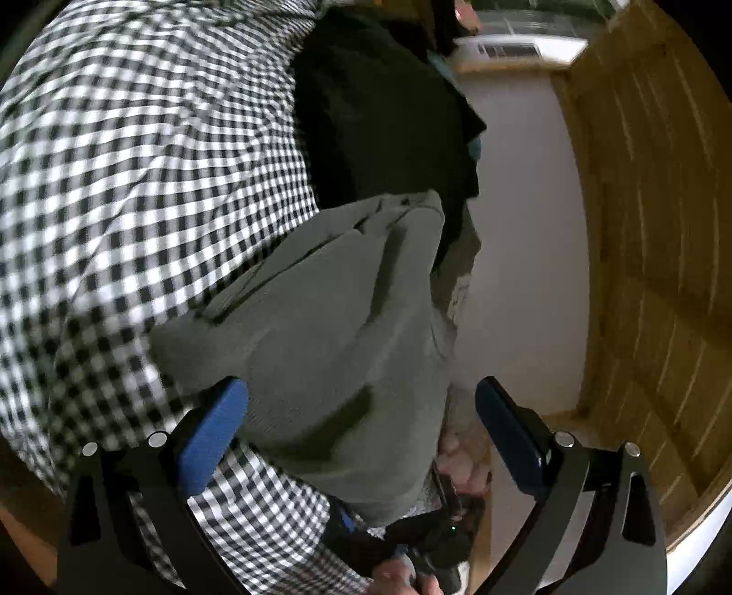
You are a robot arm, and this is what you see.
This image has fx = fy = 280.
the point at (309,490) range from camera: 21.8 cm
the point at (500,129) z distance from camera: 111.0 cm
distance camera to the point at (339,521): 24.7 cm
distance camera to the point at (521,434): 7.3 cm
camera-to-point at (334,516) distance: 24.3 cm
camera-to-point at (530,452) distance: 6.6 cm
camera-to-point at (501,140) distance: 113.2 cm
